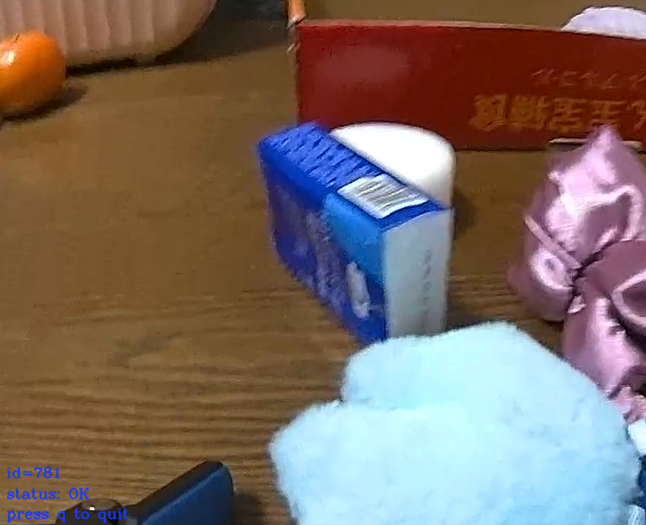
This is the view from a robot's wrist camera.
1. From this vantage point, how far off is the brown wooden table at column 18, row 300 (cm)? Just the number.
23.5
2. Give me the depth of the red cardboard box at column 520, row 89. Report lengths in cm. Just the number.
29.7
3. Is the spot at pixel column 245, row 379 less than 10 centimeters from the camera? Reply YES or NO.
NO
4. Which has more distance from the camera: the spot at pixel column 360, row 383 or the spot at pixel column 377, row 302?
spot at pixel column 377, row 302
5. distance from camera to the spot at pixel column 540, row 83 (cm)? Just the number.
29.5
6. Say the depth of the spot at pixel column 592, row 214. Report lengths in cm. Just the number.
18.5
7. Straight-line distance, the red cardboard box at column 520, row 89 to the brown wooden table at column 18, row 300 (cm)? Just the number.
25.3
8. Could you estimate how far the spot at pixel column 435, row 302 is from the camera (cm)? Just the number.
18.7
